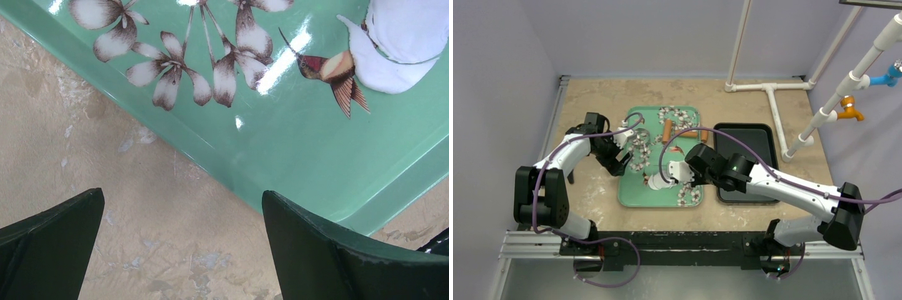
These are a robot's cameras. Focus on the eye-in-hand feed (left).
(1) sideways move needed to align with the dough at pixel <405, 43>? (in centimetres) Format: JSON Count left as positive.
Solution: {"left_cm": -13.6}
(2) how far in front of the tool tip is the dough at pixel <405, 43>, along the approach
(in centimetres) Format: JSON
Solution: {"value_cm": 7.6}
